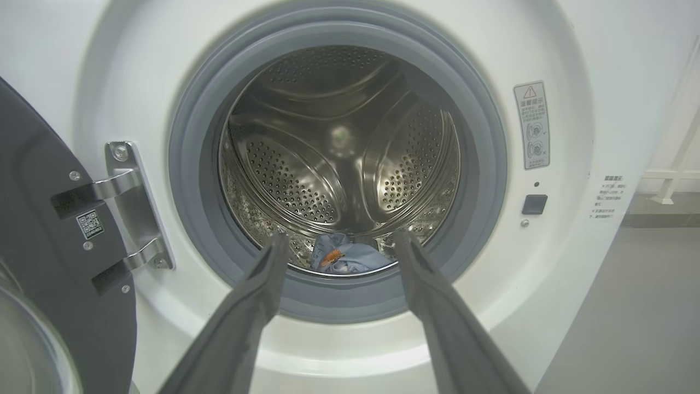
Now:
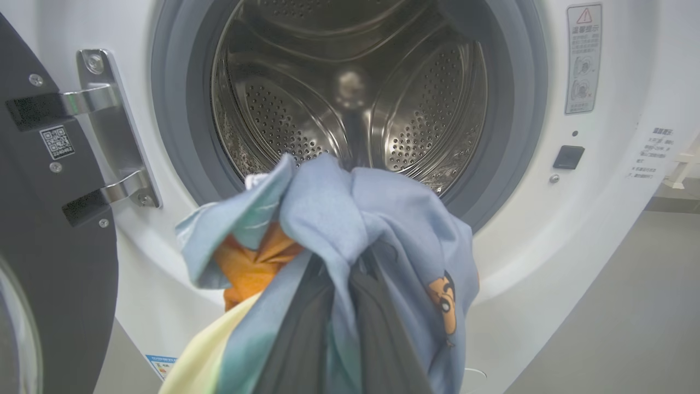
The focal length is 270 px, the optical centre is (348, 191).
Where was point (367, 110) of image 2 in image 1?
[359, 158]
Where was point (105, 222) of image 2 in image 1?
[126, 288]
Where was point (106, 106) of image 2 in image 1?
[129, 188]
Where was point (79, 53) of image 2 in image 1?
[107, 145]
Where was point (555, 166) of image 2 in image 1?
[524, 212]
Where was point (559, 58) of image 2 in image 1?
[512, 126]
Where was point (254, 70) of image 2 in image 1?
[254, 128]
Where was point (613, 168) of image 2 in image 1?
[574, 212]
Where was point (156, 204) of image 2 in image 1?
[170, 266]
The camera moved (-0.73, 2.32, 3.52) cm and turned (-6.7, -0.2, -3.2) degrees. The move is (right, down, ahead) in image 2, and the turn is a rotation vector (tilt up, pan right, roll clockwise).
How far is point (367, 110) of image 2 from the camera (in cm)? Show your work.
Same point in image 1: (359, 158)
Lens distortion: small
With the camera's turn undone = (359, 158) rotated by (6.7, 0.2, 3.2) degrees = (363, 126)
Parallax in y = 126 - 110 = 16 px
Pixels from centre = 126 - 191 = -65 px
Depth = (focal length * move down - pixels from centre * move ahead) / parallax = (270 * 2.32 - (-65) * 3.52) / 16 = (626.4 - (-228.8)) / 16 = 855.2 / 16 = 53.5 cm
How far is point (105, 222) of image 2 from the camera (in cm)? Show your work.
Same point in image 1: (126, 288)
Lens distortion: too large to triangulate
Estimated depth ≈ 21.4 cm
